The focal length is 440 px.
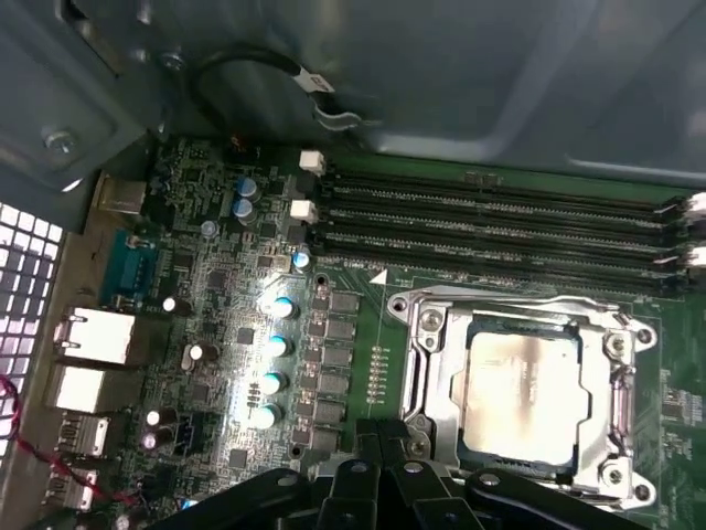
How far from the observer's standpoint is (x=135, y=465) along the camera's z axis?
6.46 inches

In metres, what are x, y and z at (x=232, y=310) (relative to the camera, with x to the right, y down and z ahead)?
(-0.049, 0.016, 0.179)

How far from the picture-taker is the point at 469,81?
0.139m

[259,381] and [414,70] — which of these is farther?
[259,381]

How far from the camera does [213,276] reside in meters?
0.181

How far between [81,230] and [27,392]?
0.187 ft

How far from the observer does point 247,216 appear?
180mm

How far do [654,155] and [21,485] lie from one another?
0.251 meters

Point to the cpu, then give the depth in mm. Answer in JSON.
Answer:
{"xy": [521, 389], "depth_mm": 159}

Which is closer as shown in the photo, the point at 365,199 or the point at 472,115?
the point at 472,115

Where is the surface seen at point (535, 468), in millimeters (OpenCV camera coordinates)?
(67, 71, 156)

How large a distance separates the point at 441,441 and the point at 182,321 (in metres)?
0.112

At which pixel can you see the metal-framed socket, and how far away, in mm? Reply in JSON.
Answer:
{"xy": [425, 366], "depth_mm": 166}

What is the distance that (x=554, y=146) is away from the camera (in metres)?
0.167

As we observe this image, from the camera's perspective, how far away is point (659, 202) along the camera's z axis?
0.175 metres

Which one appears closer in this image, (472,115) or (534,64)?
(534,64)

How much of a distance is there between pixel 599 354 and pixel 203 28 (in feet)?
0.574

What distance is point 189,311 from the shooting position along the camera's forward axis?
0.178 meters

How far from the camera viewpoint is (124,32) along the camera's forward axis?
121 millimetres
